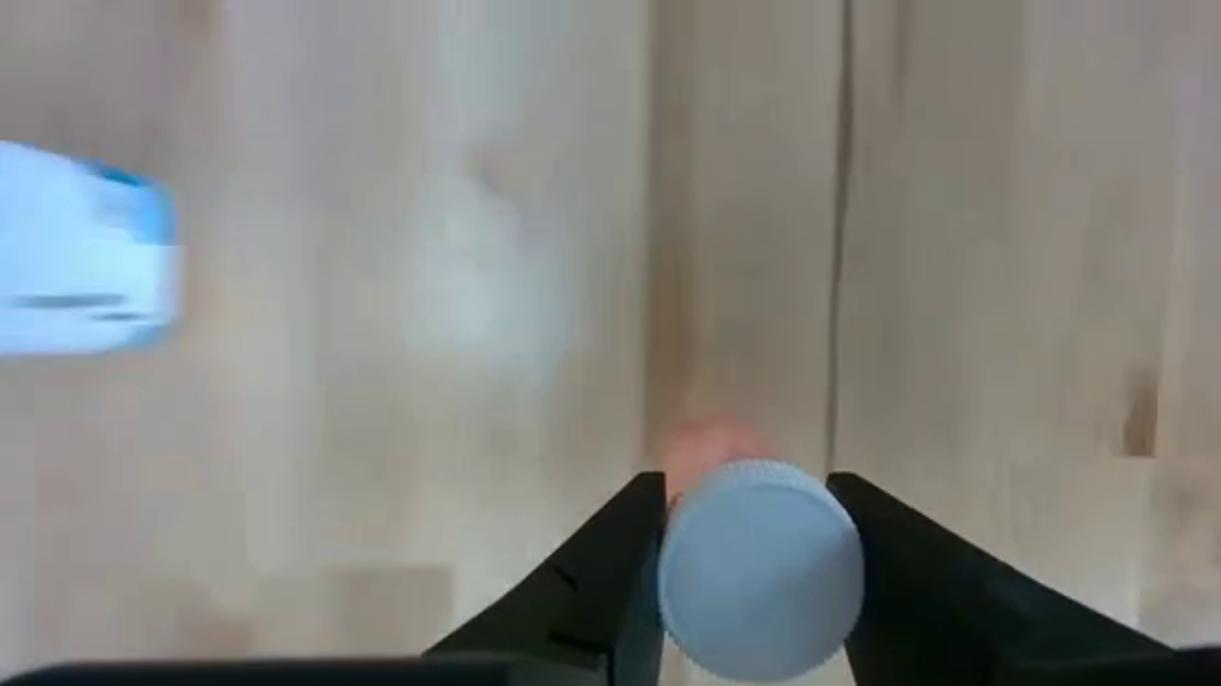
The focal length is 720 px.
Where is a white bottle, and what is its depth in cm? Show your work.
Location: (90, 255)
Edges: (88, 163), (88, 351)
Apparent span = 351 - 163 = 188 px
Real span ~ 3.5 cm
Depth = focal length * real span / apparent span = 720 * 3.5 / 188 = 13.4 cm
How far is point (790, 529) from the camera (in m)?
0.087
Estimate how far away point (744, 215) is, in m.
0.166
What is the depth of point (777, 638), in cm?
8.7
